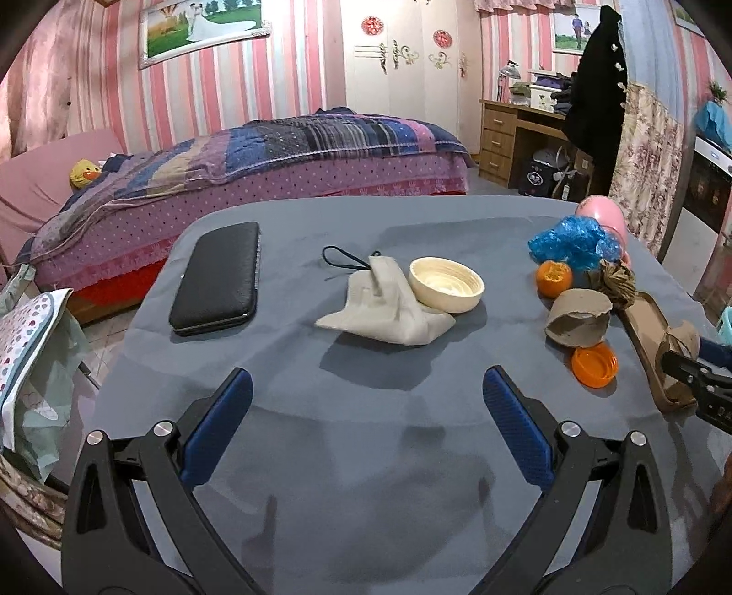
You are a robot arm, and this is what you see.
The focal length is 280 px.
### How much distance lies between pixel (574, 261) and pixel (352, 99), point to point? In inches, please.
The distance is about 96.2 in.

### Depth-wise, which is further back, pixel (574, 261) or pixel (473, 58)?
Pixel (473, 58), it's more distant.

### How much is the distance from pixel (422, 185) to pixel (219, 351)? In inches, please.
approx 45.3 in

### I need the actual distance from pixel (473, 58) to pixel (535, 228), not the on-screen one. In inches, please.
Around 123.0 in.

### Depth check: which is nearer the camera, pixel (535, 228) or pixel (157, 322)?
Pixel (157, 322).

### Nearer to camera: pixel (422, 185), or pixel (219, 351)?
That's pixel (219, 351).

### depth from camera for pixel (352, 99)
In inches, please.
It's about 79.9 in away.

